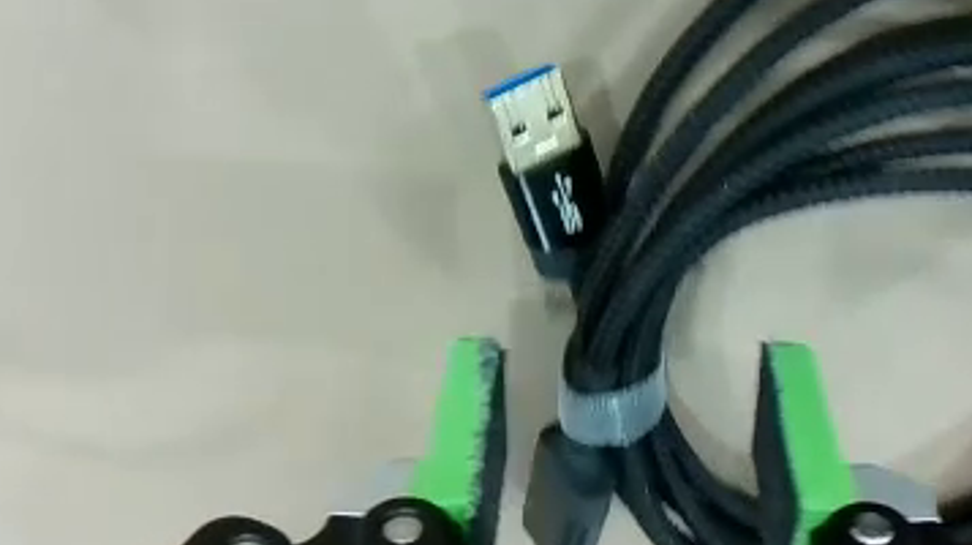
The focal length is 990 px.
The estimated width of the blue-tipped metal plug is 15 millimeters.
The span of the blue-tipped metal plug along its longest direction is 31 millimeters.
